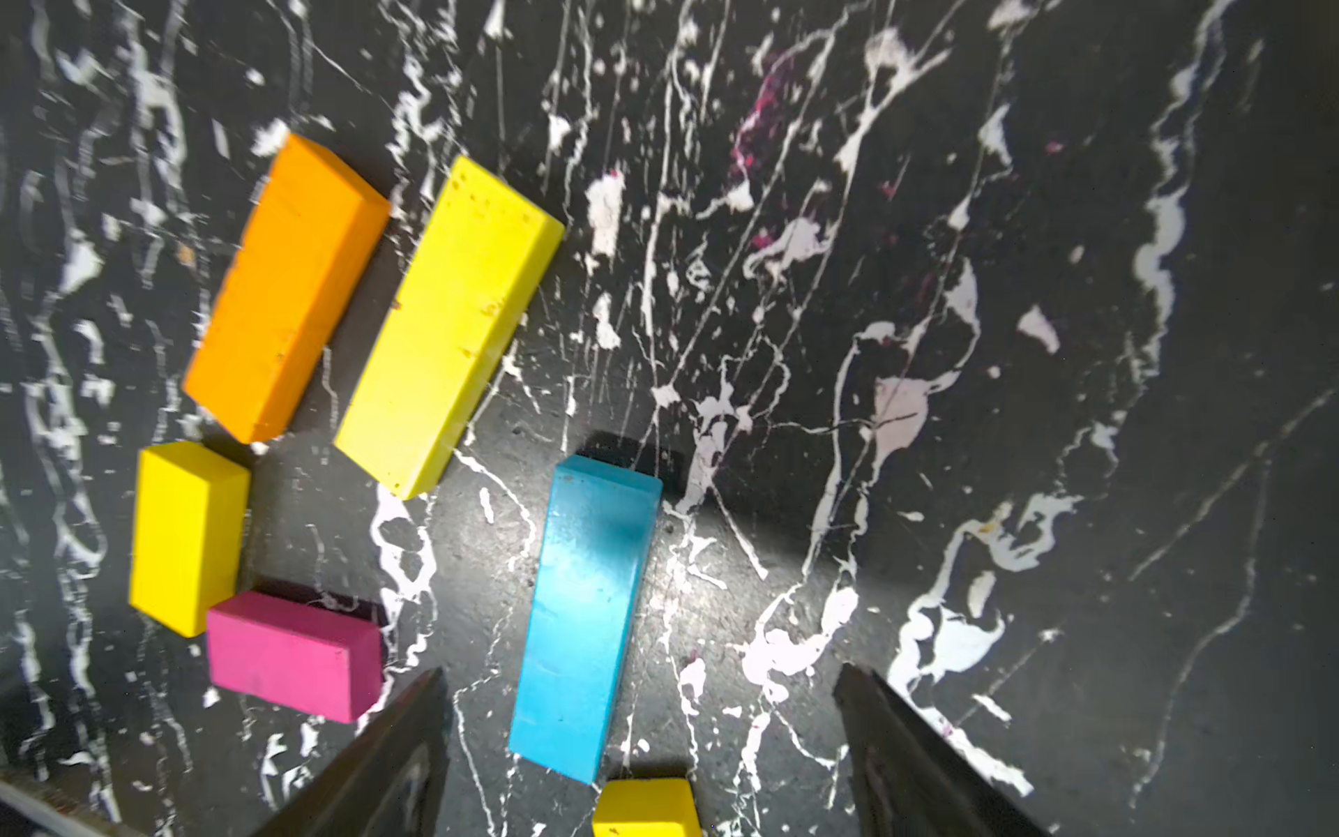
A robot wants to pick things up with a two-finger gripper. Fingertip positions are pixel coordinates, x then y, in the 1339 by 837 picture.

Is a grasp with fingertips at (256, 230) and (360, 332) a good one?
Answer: Yes

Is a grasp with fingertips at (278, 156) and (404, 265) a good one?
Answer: Yes

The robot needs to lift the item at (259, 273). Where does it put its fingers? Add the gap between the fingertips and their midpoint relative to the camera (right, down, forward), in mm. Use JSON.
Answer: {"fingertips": [[213, 296], [357, 372]], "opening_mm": 60, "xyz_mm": [-122, -28, 156]}

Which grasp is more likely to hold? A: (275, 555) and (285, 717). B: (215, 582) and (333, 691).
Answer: A

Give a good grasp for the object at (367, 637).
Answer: [[298, 561], [309, 725]]

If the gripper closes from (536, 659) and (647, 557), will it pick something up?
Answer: No

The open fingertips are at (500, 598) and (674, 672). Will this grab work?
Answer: Yes

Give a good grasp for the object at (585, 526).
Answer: [[514, 583], [669, 640]]

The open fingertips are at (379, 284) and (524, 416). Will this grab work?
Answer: Yes

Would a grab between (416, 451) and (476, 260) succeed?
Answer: No

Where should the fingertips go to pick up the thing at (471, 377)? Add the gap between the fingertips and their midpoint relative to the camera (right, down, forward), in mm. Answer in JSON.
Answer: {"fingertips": [[388, 289], [522, 394]], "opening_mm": 53, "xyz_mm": [-60, -23, 142]}

